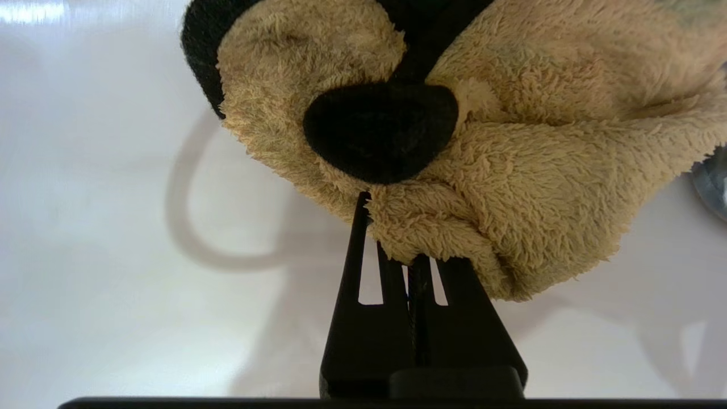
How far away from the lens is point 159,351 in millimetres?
186

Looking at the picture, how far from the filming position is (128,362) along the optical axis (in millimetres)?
186

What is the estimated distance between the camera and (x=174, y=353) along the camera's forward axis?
18.6 centimetres

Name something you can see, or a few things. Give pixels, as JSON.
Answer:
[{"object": "mustard-yellow towel", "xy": [539, 142]}]
